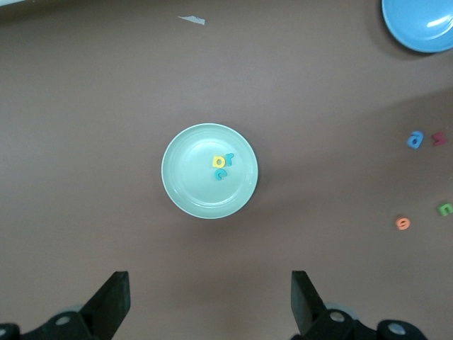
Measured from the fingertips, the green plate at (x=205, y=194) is 427 mm away.
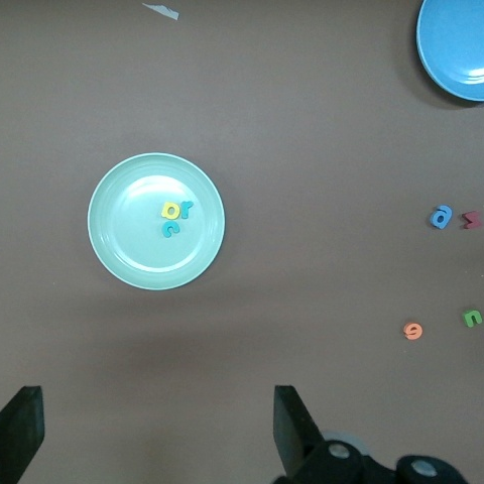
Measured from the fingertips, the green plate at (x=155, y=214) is 435 mm away.
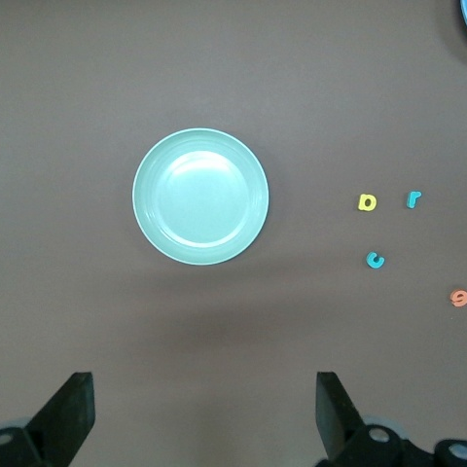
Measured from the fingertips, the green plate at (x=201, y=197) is 423 mm away.
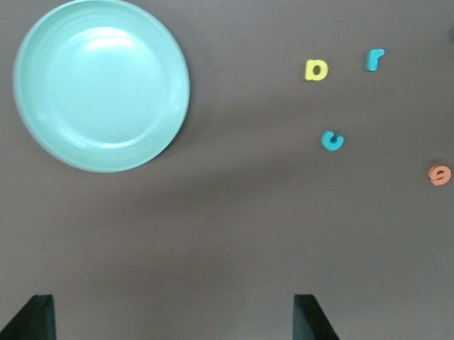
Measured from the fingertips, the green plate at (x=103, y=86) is 361 mm away.
